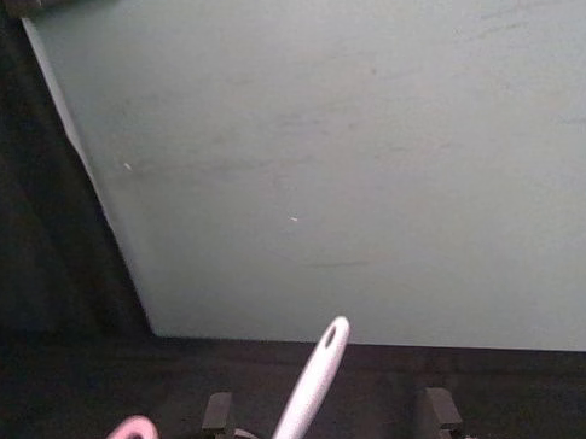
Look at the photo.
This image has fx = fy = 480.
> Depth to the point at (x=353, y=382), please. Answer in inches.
~17.1 in
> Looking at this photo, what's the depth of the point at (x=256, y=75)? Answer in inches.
~29.8 in
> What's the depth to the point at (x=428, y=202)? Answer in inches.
~28.6 in
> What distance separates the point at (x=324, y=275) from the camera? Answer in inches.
~33.3 in
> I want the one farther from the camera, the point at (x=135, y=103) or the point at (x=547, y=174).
the point at (x=135, y=103)
